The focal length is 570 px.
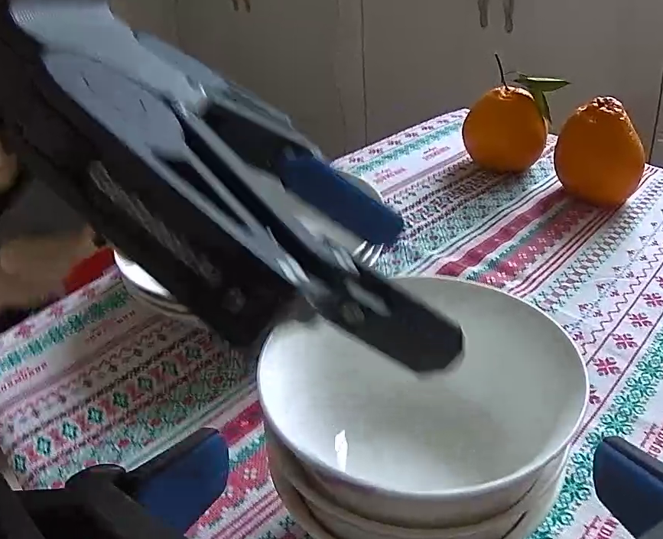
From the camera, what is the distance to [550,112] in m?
1.109

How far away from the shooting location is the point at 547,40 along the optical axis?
1042 millimetres

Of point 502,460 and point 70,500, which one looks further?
point 502,460

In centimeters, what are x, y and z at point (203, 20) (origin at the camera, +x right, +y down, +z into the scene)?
(-44.8, -83.3, 175.6)

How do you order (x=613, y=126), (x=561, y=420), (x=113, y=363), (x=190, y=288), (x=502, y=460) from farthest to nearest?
(x=613, y=126), (x=113, y=363), (x=502, y=460), (x=561, y=420), (x=190, y=288)

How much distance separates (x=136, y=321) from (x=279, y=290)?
0.287 meters

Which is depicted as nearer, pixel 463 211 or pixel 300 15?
pixel 463 211

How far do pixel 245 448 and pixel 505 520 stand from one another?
15.4 centimetres

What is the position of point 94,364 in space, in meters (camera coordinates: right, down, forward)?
(-0.152, 0.057, 0.336)

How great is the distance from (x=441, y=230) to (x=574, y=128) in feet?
0.482

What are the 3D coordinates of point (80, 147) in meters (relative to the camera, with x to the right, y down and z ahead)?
(-0.051, -0.025, 0.106)

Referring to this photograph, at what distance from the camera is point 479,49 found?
1.161 meters

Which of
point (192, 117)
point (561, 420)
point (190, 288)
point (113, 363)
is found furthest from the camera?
point (113, 363)

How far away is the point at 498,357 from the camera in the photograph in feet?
0.699

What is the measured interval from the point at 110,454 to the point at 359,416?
0.149 m

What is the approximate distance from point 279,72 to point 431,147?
1192 millimetres

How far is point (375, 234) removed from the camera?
23.0cm

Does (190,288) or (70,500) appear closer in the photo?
(70,500)

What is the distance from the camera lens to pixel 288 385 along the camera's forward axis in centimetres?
19.3

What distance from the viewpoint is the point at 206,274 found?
11.1cm

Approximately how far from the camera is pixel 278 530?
232 mm

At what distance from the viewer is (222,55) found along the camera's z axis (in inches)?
69.88

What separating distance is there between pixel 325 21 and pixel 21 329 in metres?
1.275
